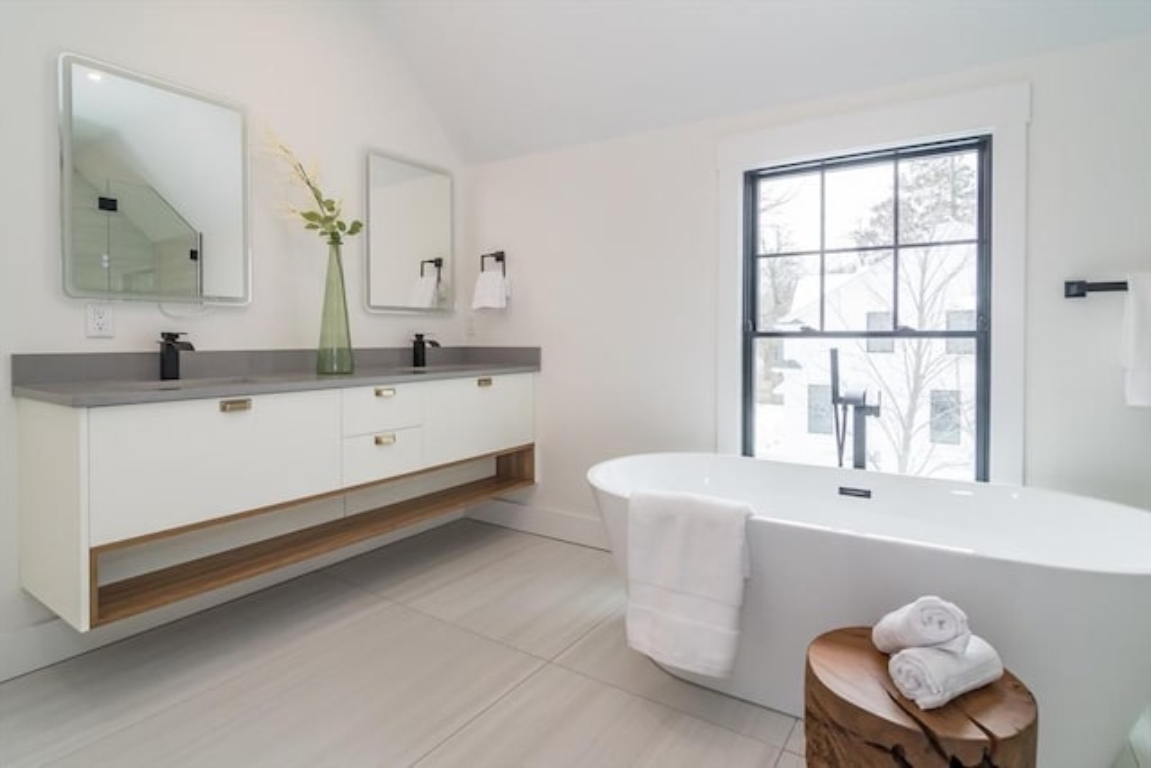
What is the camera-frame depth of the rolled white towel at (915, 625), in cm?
125.4
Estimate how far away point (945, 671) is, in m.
1.185
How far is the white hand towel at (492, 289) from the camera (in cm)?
348.4
